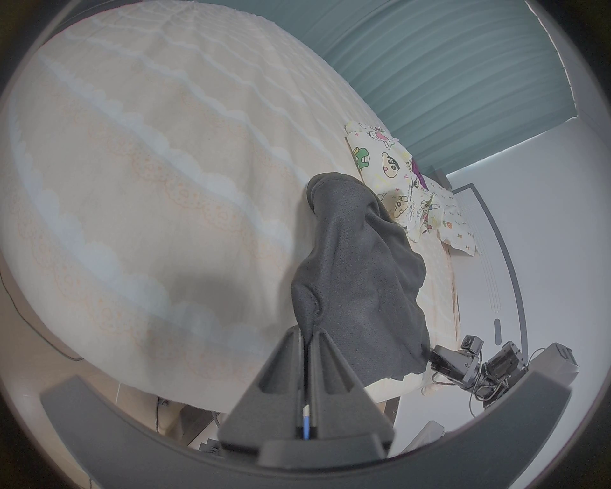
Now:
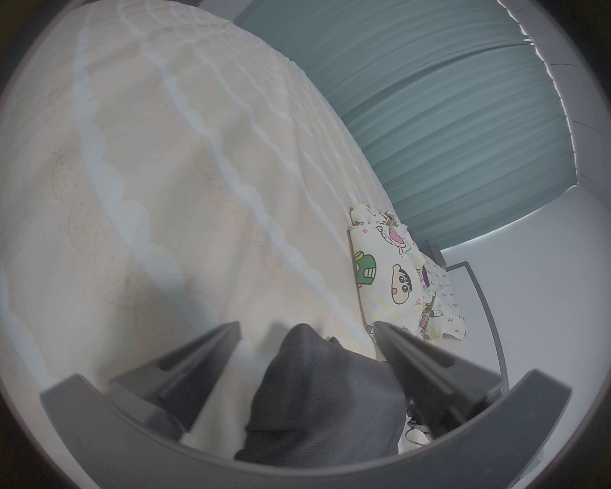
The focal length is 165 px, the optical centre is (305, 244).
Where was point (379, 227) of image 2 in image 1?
[368, 132]
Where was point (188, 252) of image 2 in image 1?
[267, 131]
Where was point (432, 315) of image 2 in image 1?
[431, 208]
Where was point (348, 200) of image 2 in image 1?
[341, 119]
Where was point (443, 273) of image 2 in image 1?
[449, 195]
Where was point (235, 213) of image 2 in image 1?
[280, 119]
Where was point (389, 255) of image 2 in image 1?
[377, 147]
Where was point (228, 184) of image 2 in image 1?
[271, 107]
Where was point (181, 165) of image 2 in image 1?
[247, 98]
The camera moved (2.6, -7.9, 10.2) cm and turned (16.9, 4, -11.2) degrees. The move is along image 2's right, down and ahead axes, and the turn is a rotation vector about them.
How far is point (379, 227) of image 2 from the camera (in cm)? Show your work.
In image 1: (368, 132)
Lens distortion: too large to triangulate
Estimated depth: about 22.2 cm
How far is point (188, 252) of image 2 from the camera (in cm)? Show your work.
In image 1: (267, 131)
Lens distortion: too large to triangulate
Estimated depth: about 7.0 cm
